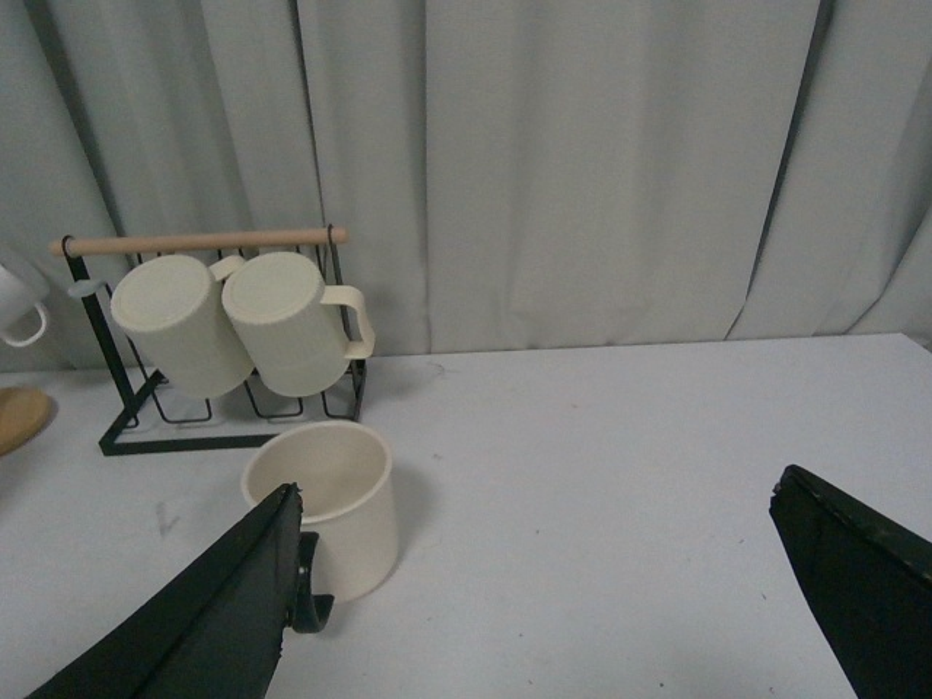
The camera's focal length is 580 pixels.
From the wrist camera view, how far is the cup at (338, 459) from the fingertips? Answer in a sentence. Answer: I estimate 340 mm.
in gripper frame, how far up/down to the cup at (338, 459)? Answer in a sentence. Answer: Move 206 mm down.
